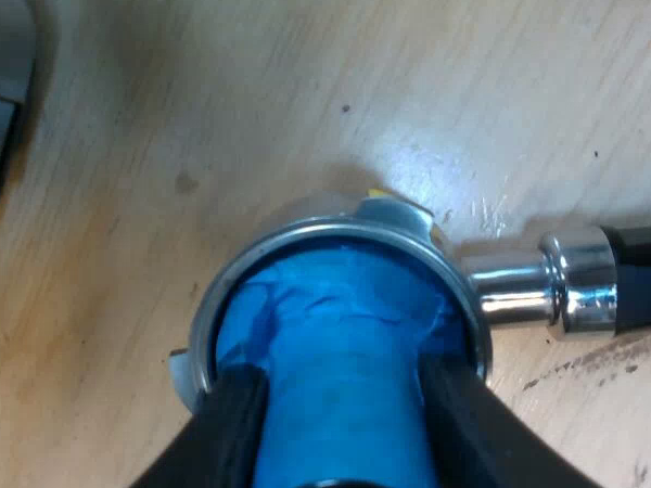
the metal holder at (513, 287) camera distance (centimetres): 13.6
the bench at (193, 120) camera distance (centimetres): 14.7
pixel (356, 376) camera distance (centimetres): 9.3
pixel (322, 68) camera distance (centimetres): 14.5
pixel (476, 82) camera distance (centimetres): 14.6
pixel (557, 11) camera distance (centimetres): 14.3
